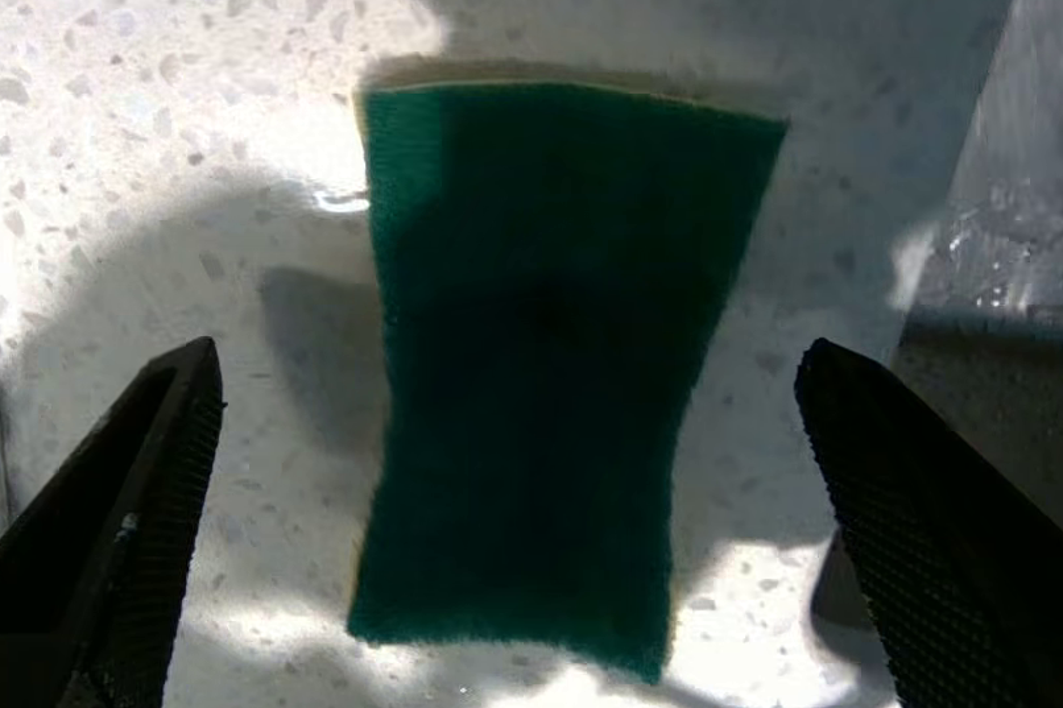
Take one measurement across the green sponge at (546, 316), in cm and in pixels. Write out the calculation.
Real size ≈ 9.2 cm
Edges: (501, 641), (579, 84)
Size in the image = sqrt((579 - 501)^2 + (641 - 84)^2) = 562 px
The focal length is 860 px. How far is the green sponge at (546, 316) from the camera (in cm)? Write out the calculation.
Depth = focal length * real size / size in the image = 860 * 9.2 / 562 = 14.1 cm
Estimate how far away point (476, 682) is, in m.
0.17
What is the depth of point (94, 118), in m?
0.14
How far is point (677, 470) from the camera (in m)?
0.15
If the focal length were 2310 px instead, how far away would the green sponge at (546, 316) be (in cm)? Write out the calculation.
Depth = focal length * real size / size in the image = 2310 * 9.2 / 562 = 37.8 cm
